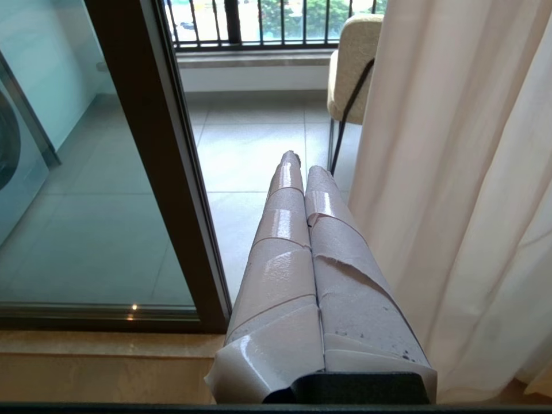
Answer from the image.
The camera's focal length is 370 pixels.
### Please tell me the depth of the beige chair as seen from the camera. In mm, please. Roughly is fine.
approx. 1187 mm

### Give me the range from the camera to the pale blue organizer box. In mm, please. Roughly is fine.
not in this picture

